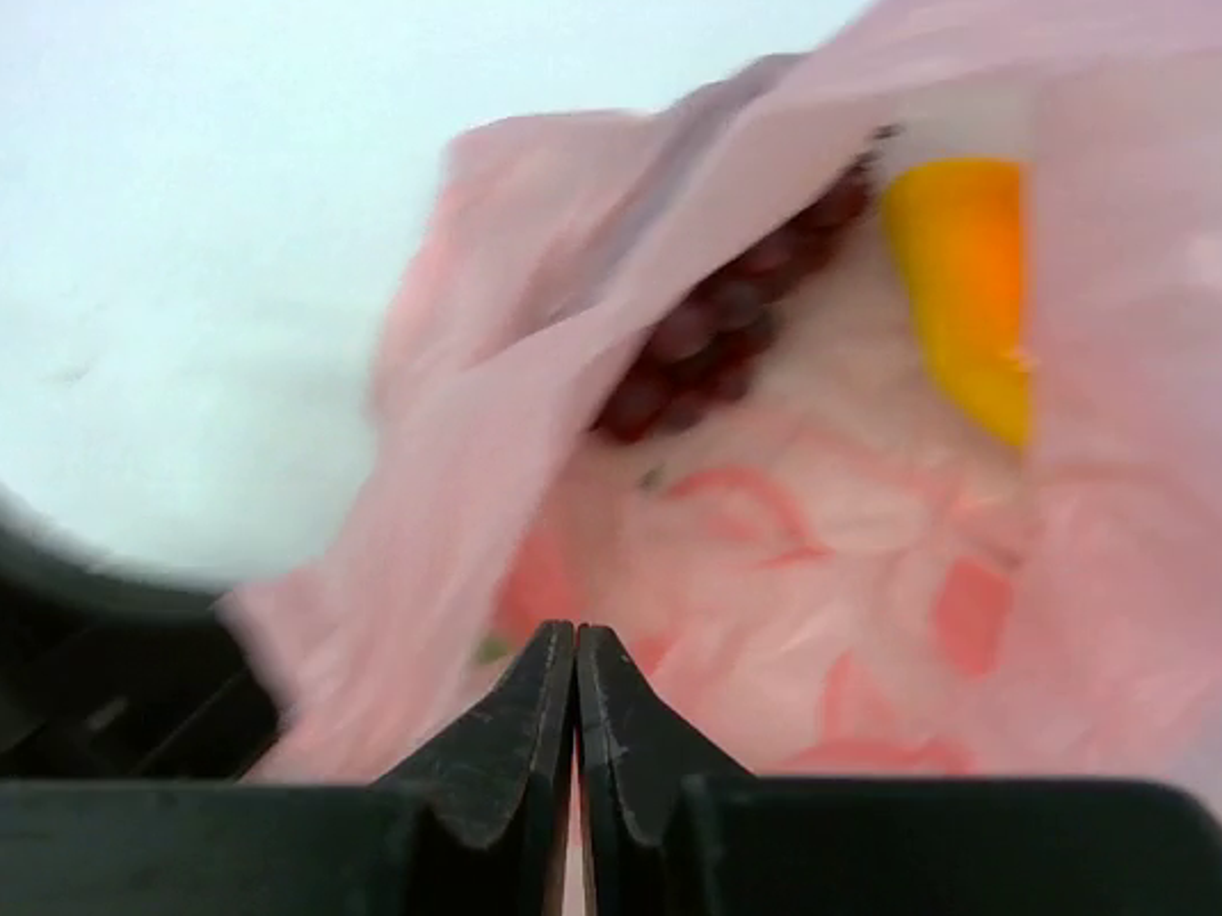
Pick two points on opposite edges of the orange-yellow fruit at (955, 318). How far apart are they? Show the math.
Actual size: about 9.1 cm
Edges: (950, 158), (958, 405)
Size in the image = sqrt((958 - 950)^2 + (405 - 158)^2) = 247 px
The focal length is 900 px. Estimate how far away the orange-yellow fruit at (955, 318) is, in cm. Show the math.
Distance from the camera = focal length * actual size / size in the image = 900 * 9.1 / 247 = 33.2 cm
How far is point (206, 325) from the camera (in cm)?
40.7
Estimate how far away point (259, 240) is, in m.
0.41
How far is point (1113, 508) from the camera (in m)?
0.29
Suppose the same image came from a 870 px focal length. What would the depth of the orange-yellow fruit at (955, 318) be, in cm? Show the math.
Distance from the camera = focal length * actual size / size in the image = 870 * 9.1 / 247 = 32.1 cm
